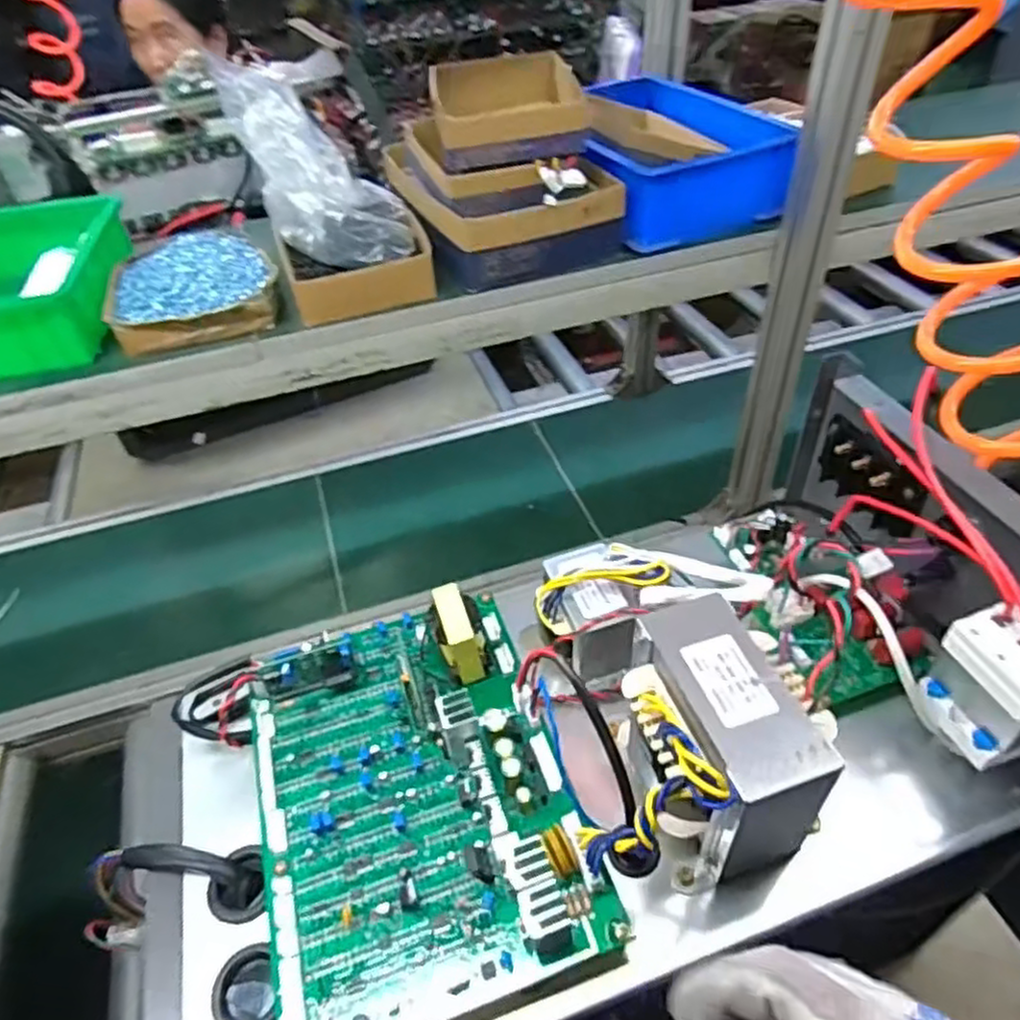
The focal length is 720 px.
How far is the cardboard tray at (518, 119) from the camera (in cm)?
71.0
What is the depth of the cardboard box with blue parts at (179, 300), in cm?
72.0
